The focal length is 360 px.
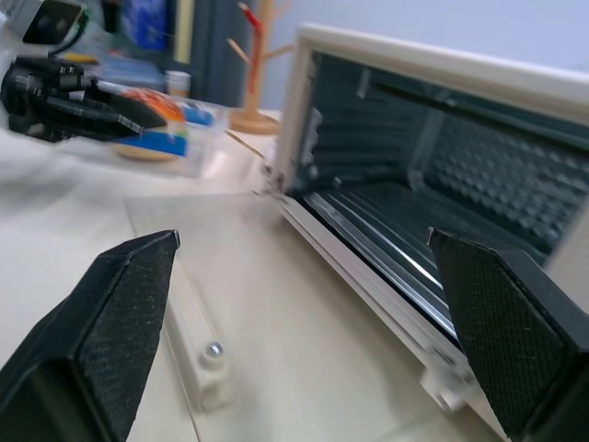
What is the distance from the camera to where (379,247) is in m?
0.309

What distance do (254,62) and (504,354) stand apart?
2.186 feet

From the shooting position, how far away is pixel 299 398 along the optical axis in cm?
21.4

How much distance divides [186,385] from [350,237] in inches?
6.97

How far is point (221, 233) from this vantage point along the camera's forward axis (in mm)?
352

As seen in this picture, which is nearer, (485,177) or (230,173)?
(485,177)

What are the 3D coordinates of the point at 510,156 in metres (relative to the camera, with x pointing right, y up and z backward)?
(0.217, 0.062, -0.355)

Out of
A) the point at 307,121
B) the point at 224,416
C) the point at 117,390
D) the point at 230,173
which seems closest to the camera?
the point at 117,390

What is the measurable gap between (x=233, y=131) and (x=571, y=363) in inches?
25.56

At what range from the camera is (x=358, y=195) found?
0.398m

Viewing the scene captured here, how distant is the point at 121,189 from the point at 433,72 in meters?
0.324

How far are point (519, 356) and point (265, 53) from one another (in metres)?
0.666

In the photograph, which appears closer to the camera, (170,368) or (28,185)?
(170,368)

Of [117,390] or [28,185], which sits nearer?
[117,390]

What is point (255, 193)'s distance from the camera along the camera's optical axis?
445 millimetres

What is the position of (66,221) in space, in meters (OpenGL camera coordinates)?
(-0.198, -0.002, -0.321)

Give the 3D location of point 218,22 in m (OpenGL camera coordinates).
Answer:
(-0.190, 0.525, -0.967)

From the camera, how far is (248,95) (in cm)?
69.8

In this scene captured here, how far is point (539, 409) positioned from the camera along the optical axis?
0.062 metres

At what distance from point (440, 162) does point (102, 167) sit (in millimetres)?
396

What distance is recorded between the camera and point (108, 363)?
0.062 m

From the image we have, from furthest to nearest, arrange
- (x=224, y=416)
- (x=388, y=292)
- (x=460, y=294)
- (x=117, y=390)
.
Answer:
(x=388, y=292) → (x=224, y=416) → (x=460, y=294) → (x=117, y=390)

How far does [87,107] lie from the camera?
28.3cm
